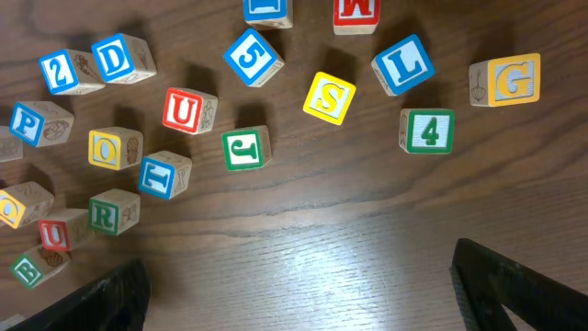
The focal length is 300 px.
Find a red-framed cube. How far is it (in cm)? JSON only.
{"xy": [190, 105], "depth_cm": 22.8}
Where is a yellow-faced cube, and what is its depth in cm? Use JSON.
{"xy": [332, 92], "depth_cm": 20.9}
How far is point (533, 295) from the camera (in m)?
0.063
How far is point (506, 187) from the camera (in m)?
0.231
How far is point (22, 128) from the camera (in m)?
0.257
